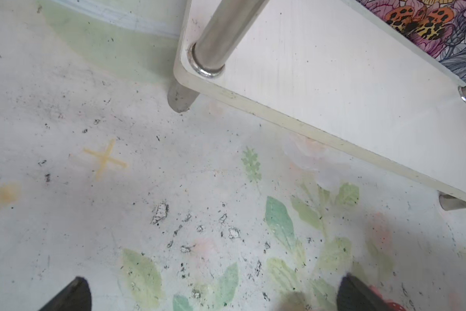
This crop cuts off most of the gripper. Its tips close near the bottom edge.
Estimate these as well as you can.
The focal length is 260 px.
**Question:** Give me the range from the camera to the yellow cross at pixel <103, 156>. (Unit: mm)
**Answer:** 205 mm

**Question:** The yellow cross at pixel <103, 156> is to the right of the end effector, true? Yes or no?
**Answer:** no

